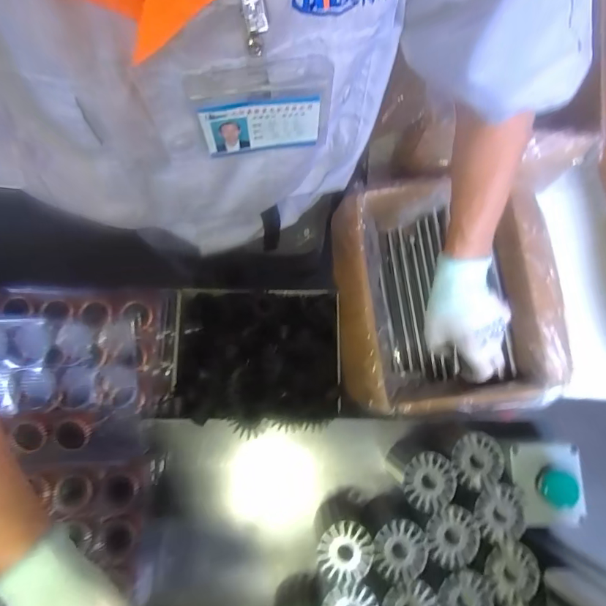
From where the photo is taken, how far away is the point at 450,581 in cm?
39.2

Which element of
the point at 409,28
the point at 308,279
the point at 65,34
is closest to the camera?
the point at 65,34

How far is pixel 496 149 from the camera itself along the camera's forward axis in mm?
398

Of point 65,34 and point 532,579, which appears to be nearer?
point 65,34

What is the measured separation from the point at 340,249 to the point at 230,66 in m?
0.323

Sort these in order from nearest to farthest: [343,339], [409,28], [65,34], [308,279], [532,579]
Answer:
[65,34] → [409,28] → [532,579] → [343,339] → [308,279]

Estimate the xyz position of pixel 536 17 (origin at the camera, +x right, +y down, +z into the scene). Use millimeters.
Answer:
(156, -190, 273)

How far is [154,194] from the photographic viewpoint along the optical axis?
0.378 metres

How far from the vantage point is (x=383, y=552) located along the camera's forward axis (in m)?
0.395

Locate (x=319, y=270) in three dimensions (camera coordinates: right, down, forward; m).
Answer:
(0.046, -0.091, 1.147)

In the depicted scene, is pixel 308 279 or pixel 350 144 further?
pixel 308 279

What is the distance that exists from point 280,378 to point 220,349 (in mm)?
83

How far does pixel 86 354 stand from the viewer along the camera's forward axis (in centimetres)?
46.9

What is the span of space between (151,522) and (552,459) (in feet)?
1.443

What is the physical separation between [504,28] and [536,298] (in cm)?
33.5

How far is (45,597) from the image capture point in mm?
249

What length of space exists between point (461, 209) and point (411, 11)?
0.198 metres

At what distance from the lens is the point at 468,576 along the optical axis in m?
0.393

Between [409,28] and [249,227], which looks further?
[249,227]

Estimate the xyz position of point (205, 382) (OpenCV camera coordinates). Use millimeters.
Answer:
(-117, 95, 491)

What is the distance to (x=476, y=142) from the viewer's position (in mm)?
404

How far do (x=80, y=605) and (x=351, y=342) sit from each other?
1.200ft

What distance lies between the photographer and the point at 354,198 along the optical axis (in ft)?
1.743
